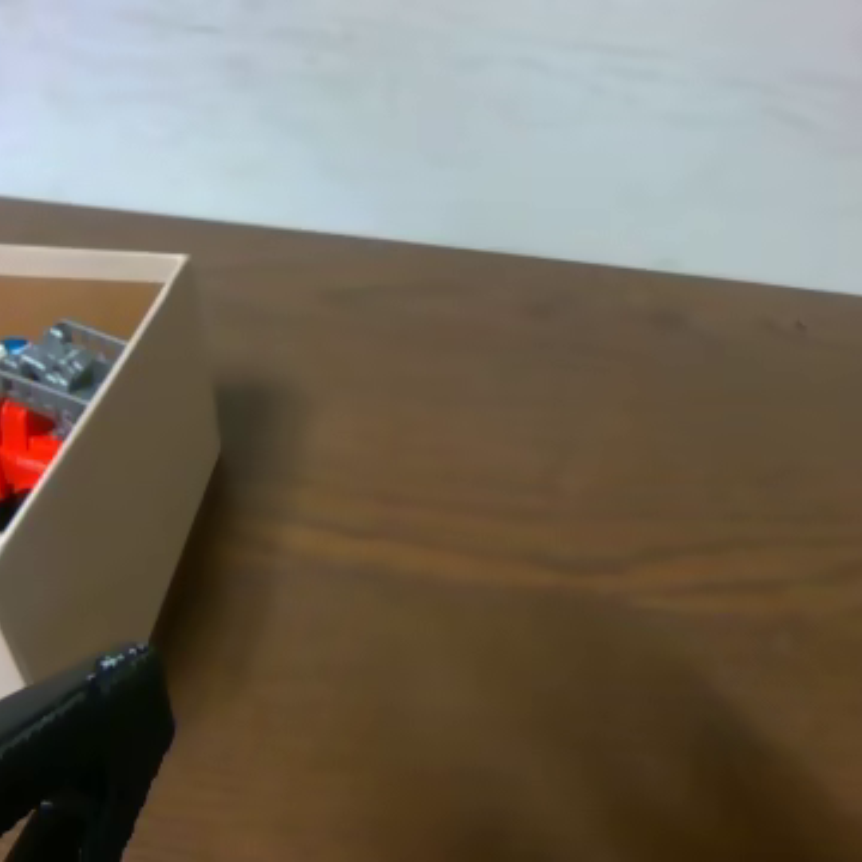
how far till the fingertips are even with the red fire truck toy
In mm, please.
187 millimeters

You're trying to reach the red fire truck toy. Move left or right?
Left

